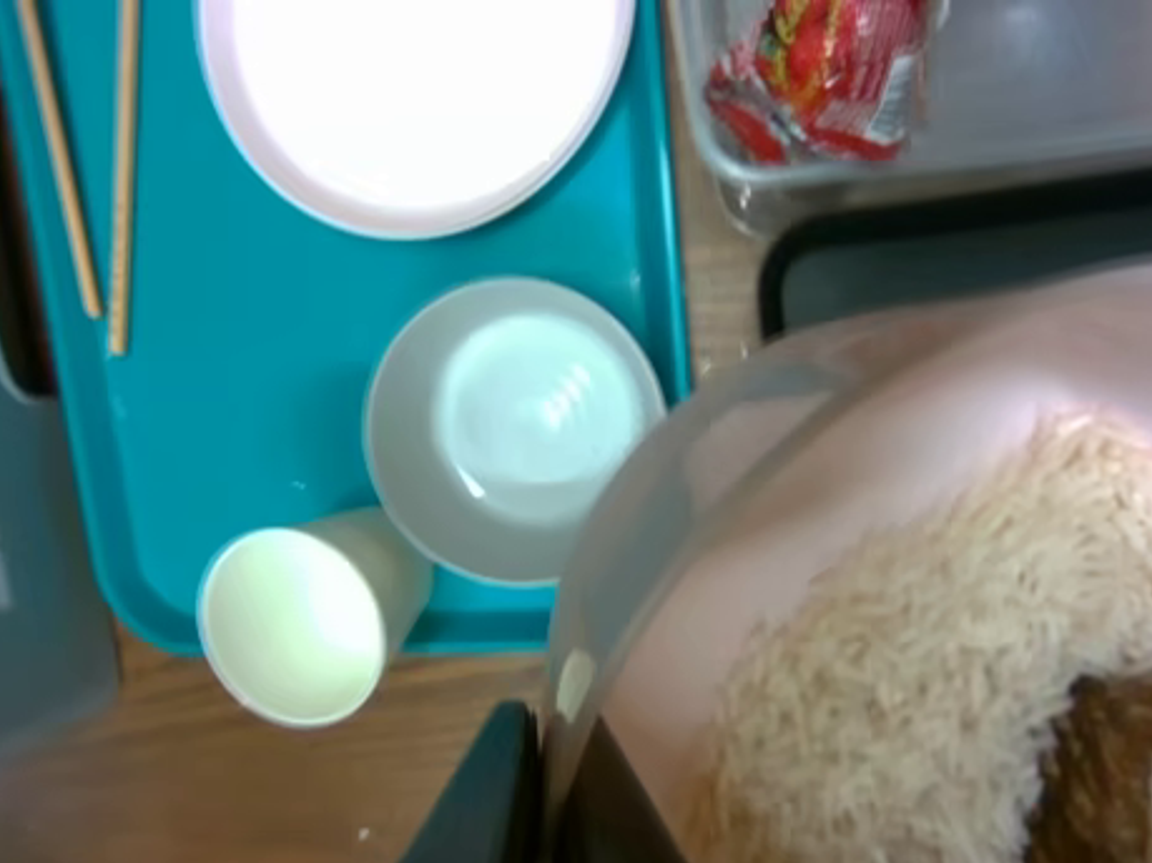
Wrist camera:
The physical width of the white cup at pixel (317, 588) comes out to 9 cm.
Comparing the chopstick at pixel (61, 146) with the white cup at pixel (317, 588), the object at greater depth is the chopstick.
